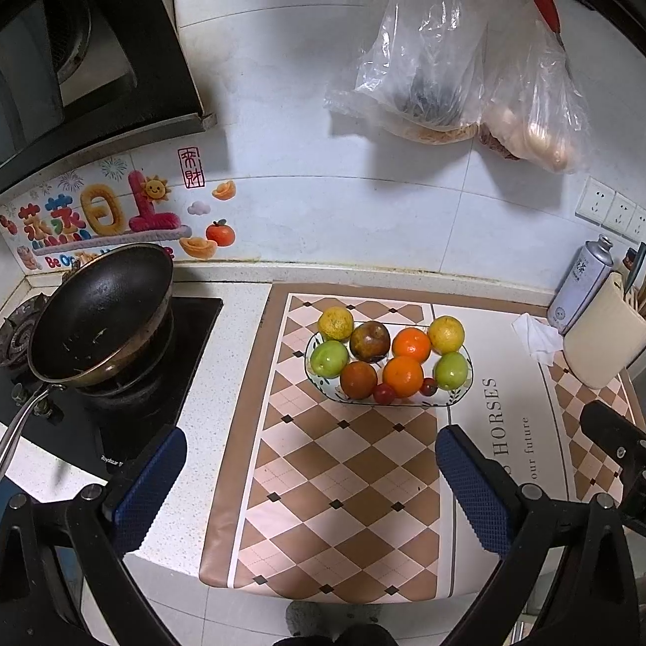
Which direction, right or left, would a robot push the patterned oval plate located at column 330, row 386 to get it to the green apple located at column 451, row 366? Format: JSON
=> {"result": "right"}
Is the orange located at column 402, row 373 narrow enough to fit between the fingers when they open to 100 mm? Format: JSON
=> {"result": true}
Hey, how would you shift the green apple located at column 451, row 366 so it ends up where the orange located at column 402, row 373 is? Use the camera's left/right, up/down and forward/back. Answer in mm. Positive means right and down and forward. Format: JSON
=> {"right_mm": -82, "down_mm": 7, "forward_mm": -4}
